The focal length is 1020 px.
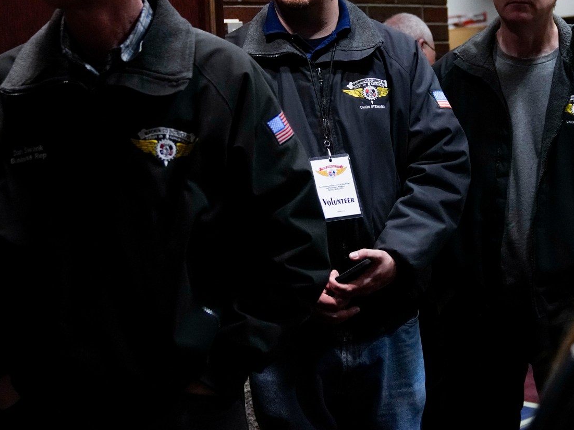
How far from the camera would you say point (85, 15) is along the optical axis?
7.75ft

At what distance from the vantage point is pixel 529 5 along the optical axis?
10.7 feet

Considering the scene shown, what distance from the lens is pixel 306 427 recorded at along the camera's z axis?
10.0ft

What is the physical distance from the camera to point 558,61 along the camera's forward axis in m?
3.30

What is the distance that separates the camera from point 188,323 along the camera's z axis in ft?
7.30

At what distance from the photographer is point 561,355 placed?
0.88 metres

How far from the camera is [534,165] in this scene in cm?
326

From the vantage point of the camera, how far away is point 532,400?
17.7 ft

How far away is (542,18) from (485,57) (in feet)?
0.74

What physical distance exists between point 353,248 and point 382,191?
0.19 metres

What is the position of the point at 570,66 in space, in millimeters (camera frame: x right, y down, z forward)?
(923, -484, 3285)

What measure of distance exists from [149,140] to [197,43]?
11.5 inches

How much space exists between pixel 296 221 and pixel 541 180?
1142mm

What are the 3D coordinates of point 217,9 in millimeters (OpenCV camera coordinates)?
(-255, -761, 3745)

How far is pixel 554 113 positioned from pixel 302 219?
1.21 metres

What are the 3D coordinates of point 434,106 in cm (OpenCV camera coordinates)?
(45, -33, 313)

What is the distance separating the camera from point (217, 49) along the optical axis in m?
2.42
